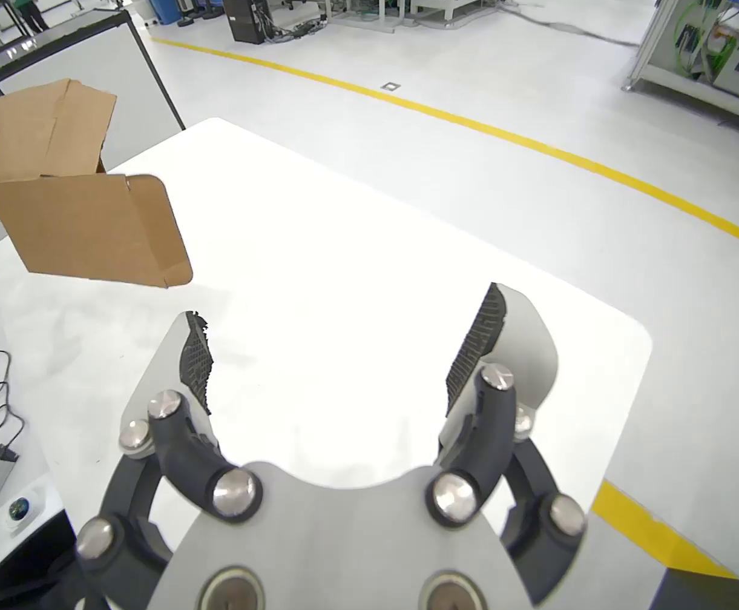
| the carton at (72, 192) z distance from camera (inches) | 6.7 |
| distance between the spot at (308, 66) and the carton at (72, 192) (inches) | 126.3 |
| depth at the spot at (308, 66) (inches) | 100.1 |
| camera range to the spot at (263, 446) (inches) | 11.8 |
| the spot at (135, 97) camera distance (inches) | 29.9 |
